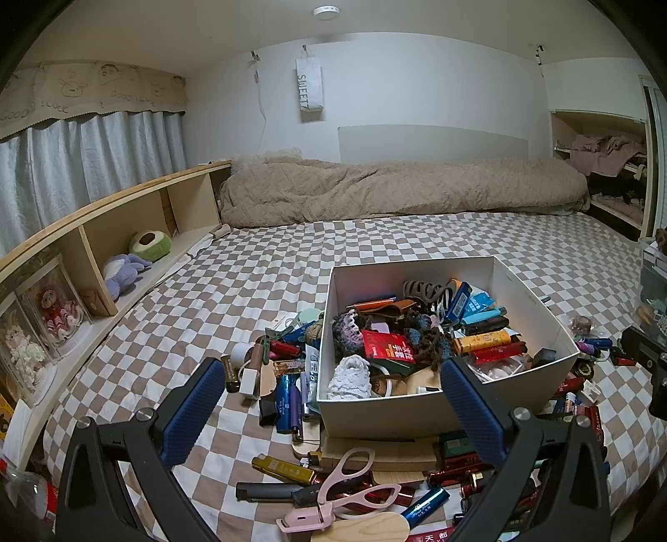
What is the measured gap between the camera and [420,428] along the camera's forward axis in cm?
23.3

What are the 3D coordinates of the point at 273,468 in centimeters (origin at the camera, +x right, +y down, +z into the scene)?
(-6.4, 20.4, 22.7)

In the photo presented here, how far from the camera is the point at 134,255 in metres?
0.651

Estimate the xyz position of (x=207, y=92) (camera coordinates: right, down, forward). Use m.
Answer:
(-0.693, -1.082, 1.006)

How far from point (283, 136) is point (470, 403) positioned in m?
1.390

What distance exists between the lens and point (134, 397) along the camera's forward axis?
11.81 inches

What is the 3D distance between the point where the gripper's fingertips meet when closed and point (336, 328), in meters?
0.232

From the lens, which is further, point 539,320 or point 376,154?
point 376,154

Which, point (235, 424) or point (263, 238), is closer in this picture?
point (235, 424)

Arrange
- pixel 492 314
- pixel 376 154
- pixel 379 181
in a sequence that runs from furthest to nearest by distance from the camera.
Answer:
1. pixel 376 154
2. pixel 379 181
3. pixel 492 314

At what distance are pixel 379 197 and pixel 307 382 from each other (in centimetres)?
87.1

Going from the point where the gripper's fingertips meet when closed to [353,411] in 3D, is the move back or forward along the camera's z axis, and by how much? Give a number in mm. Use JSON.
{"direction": "forward", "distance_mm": 84}

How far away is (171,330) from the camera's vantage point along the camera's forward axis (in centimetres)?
46.5

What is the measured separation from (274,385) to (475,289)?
0.371 meters

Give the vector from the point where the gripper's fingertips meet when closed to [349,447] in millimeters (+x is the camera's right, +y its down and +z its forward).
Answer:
(20, 137, 102)

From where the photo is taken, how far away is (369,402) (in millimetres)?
206

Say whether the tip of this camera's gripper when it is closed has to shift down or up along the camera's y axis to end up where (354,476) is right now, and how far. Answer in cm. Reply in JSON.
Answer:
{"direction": "down", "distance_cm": 15.1}

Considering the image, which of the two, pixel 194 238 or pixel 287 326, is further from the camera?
pixel 194 238

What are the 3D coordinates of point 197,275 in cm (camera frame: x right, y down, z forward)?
(-39.7, -3.1, 68.8)

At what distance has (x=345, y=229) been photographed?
914mm

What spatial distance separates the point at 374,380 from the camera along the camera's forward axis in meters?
0.278

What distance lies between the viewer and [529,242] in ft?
2.229

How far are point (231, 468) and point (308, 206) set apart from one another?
96.3cm

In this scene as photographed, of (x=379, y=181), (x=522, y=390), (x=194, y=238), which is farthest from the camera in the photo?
(x=379, y=181)

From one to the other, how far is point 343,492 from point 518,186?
1257 millimetres

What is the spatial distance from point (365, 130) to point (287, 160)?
0.439m

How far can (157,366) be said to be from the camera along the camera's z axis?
0.371 metres
